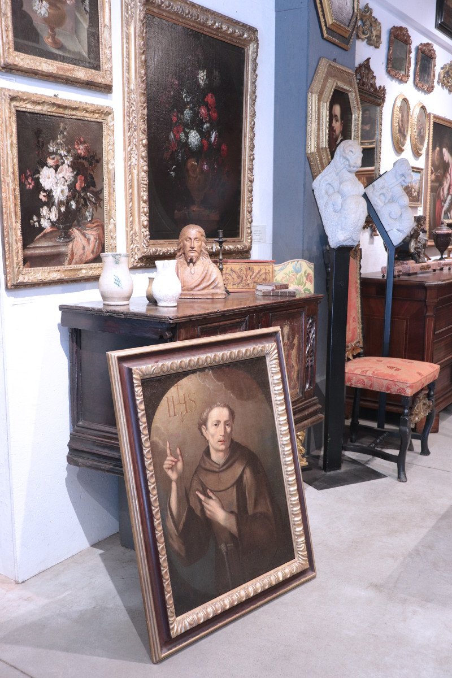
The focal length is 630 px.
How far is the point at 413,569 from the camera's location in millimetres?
2979

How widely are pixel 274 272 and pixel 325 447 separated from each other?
1.23 metres

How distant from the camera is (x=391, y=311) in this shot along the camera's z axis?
16.4ft

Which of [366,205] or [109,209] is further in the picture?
[366,205]

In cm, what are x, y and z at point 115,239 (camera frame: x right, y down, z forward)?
(-54, -49, 311)

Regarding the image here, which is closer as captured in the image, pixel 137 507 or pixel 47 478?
pixel 137 507

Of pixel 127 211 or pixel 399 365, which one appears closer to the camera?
pixel 127 211

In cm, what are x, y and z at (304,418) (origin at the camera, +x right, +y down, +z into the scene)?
(44, 45, 357)

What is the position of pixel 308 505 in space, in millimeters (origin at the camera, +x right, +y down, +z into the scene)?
(480, 969, 3656)

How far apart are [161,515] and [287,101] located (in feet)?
9.40

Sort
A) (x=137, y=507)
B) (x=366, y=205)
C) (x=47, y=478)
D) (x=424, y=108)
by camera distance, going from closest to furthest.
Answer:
(x=137, y=507) → (x=47, y=478) → (x=366, y=205) → (x=424, y=108)

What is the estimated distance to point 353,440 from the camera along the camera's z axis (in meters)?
4.70

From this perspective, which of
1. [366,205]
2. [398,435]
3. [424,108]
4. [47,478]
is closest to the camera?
[47,478]

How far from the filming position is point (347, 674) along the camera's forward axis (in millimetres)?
2248

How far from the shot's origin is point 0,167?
2564mm

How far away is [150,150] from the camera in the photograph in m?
3.21

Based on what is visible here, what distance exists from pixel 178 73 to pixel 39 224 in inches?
47.3

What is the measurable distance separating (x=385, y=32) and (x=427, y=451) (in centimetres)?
359

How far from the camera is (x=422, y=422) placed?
495 centimetres

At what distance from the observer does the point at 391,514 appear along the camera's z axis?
355cm

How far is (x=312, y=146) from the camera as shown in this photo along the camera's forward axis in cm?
407

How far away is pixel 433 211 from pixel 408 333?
2444 mm

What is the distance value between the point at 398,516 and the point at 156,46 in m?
2.81
